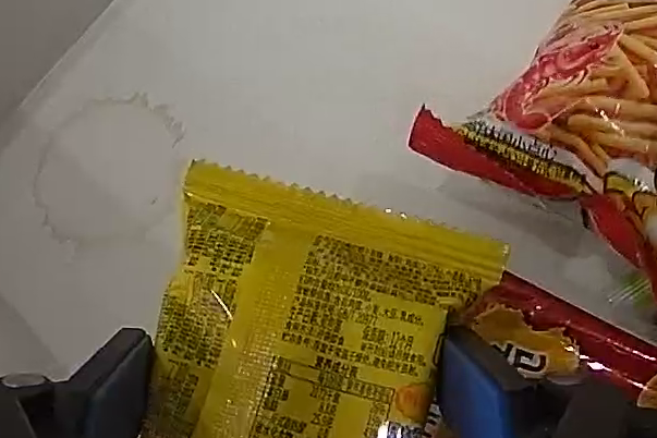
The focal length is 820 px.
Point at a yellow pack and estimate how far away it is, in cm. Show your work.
Pixel: (305, 306)
Edge pixels: (157, 356), (419, 427)
Apparent span = √((419 - 157)² + (427 - 356)²) = 271 px
Real span ≈ 4.6 cm
Distance from the camera = focal length · real span / apparent span = 820 · 4.6 / 271 = 13.9 cm
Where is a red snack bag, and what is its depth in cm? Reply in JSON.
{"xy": [639, 80], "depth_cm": 16.1}
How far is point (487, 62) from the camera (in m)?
0.23
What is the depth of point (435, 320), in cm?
13.4
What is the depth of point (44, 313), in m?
0.23
